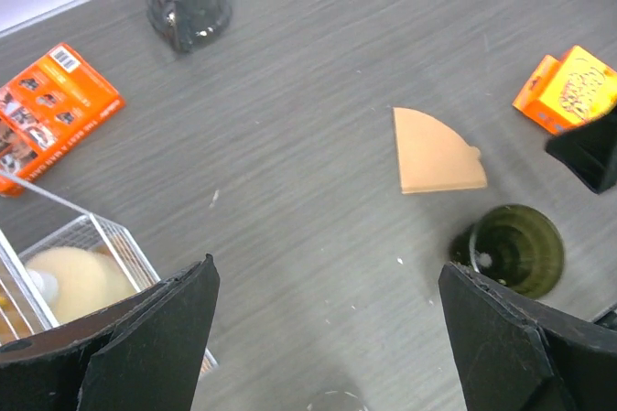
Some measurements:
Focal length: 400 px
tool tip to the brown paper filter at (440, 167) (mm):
404
